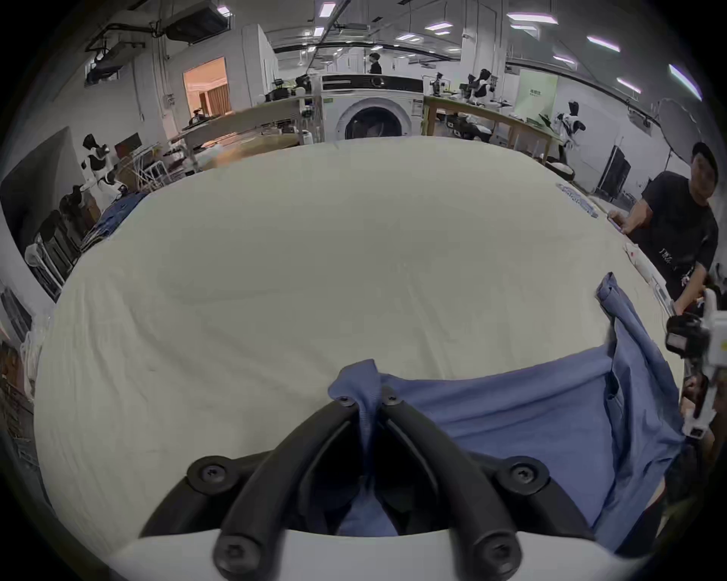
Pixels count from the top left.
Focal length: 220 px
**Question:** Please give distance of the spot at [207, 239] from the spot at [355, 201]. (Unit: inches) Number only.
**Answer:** 9.5

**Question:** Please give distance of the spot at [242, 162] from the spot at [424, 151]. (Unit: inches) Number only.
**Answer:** 21.7

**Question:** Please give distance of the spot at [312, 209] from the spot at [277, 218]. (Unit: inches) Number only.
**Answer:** 2.2

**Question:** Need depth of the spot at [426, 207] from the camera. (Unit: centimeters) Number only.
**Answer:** 31.3

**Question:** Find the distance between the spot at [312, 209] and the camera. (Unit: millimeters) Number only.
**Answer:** 307

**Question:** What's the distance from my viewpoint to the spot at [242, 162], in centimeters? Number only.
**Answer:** 52.3

